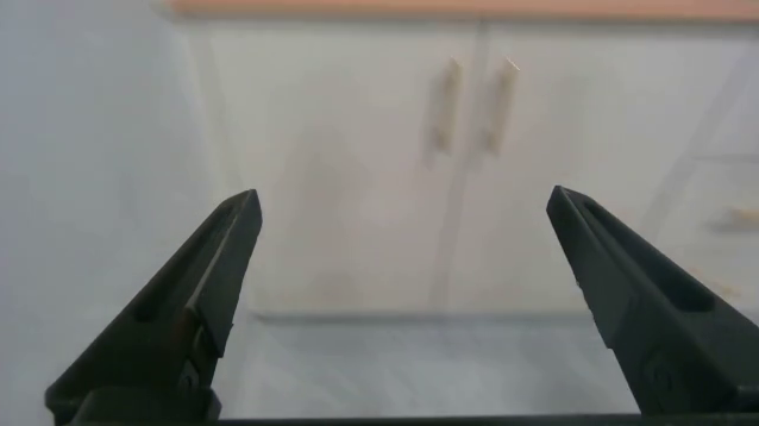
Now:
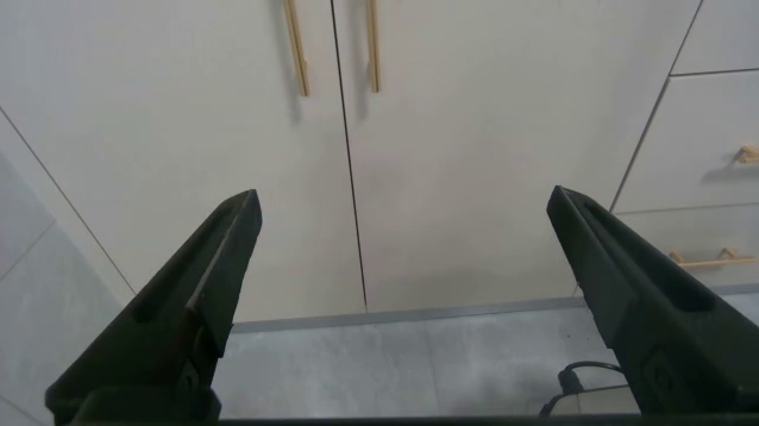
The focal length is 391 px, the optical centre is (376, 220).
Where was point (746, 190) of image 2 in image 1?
[737, 238]
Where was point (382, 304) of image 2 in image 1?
[452, 306]
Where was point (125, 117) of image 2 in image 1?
[314, 155]
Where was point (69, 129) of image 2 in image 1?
[272, 159]
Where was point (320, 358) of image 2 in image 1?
[394, 348]
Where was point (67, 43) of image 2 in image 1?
[296, 106]
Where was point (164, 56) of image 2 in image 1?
[357, 118]
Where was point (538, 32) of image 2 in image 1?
[605, 122]
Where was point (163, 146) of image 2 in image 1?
[332, 176]
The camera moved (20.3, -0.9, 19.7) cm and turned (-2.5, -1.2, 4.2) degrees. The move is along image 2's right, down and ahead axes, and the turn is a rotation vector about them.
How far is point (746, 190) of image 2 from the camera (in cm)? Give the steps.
Match in image 1: (737, 238)
Lens distortion: small
Corrected for the turn = (737, 238) rotated by (2.5, 1.2, -4.2) degrees = (752, 194)
Disparity in x = 752 - 746 = 6 px, too small to triangulate
Estimated depth ≈ 62.1 cm
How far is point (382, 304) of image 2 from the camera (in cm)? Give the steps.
Match in image 1: (452, 306)
Lens distortion: small
Corrected for the turn = (452, 306) rotated by (2.5, 1.2, -4.2) degrees = (465, 283)
Disparity in x = 465 - 382 = 83 px
Pixels from centre = 465 - 376 = 89 px
Depth = (focal length · move right - pixels from centre · move ahead) / disparity = (391 · 20.3 - 89 · 19.7) / 83 = (7937.3 - 1753.3) / 83 = 6184 / 83 = 74.5 cm
